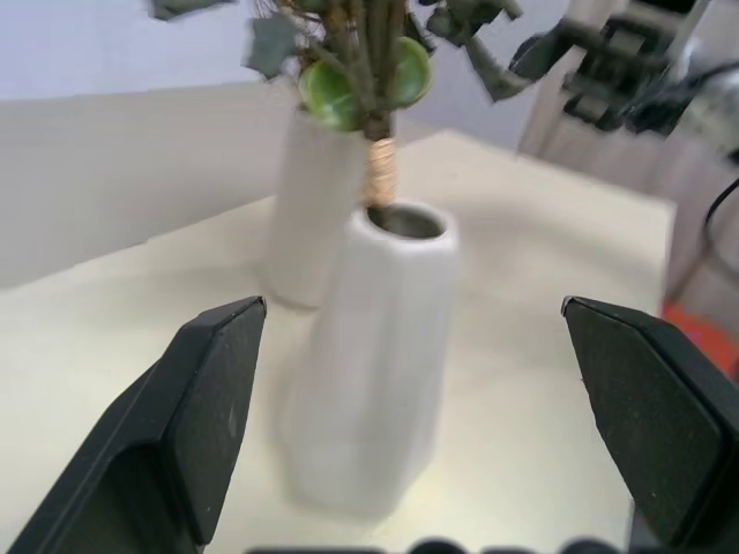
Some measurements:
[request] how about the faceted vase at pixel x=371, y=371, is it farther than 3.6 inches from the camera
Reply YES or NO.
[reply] YES
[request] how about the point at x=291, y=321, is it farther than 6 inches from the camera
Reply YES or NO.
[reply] YES
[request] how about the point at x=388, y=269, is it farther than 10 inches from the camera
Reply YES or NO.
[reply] NO
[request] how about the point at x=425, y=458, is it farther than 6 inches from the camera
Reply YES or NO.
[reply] YES
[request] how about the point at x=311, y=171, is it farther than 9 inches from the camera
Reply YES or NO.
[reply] YES
